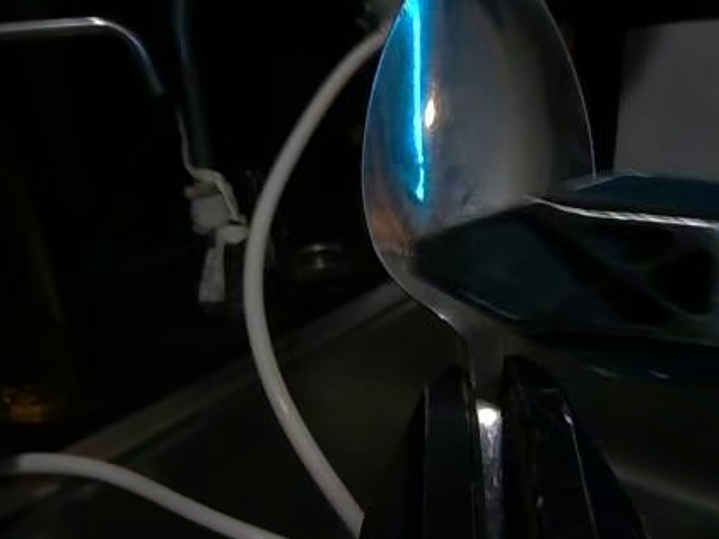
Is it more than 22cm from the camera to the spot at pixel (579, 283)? no
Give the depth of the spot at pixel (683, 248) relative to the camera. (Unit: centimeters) 8.0cm
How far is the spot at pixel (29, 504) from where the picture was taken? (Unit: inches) 16.1in
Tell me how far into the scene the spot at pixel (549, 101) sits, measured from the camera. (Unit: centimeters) 14.5cm
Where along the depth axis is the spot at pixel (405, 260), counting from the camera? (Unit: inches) 4.5in
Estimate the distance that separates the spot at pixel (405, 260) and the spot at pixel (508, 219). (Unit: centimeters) 2.6cm
